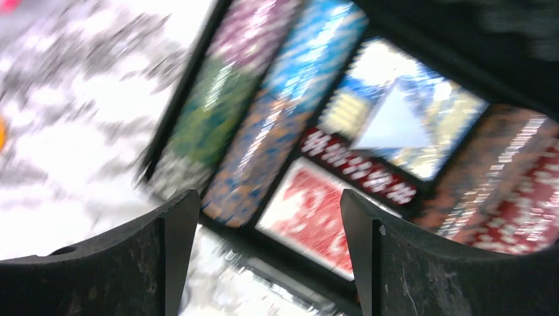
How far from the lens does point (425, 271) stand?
0.208 ft

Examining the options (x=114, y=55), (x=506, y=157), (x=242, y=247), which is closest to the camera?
(x=506, y=157)

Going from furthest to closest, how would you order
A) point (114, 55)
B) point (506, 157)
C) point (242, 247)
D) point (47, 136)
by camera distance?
point (47, 136), point (114, 55), point (242, 247), point (506, 157)

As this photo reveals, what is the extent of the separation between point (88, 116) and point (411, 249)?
0.930 feet

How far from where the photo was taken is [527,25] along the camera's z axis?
0.517 ft

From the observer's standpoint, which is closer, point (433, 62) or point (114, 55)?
point (433, 62)

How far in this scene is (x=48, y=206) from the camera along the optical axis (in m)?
0.278

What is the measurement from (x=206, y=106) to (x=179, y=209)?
0.094 m

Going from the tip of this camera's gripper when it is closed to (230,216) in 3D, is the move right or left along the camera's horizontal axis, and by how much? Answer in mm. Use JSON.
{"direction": "left", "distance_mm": 32}

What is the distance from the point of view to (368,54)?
0.634 ft

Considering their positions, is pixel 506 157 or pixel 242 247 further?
pixel 242 247

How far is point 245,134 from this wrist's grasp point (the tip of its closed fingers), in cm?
6.4

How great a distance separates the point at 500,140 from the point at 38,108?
373 mm

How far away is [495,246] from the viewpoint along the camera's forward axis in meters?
0.195

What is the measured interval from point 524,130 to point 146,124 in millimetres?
281

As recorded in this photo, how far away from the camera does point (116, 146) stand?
0.847ft

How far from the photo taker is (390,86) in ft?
0.643

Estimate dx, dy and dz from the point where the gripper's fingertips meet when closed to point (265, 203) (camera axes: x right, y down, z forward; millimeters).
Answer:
(-7, 15, 76)

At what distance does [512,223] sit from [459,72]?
10.9 cm

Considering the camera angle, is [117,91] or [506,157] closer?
[506,157]

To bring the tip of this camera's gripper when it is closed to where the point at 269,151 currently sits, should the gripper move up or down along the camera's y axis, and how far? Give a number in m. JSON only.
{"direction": "up", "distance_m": 0.025}

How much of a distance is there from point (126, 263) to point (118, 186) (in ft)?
0.712

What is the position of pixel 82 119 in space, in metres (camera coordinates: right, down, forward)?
(-0.181, -0.036, 0.257)

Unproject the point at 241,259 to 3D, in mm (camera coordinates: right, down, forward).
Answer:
(-36, 93, 263)

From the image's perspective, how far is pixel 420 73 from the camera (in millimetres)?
192

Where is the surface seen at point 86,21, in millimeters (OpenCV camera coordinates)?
(-165, -117, 239)

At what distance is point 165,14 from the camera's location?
231 mm
